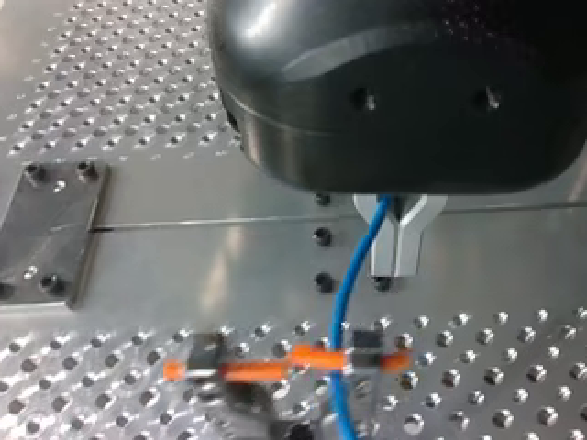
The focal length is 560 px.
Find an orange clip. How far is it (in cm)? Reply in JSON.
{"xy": [261, 369], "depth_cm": 9.6}
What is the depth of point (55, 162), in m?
0.35
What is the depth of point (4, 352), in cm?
27.4
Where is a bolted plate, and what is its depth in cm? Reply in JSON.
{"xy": [41, 235], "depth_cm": 31.0}
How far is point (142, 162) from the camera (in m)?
0.35
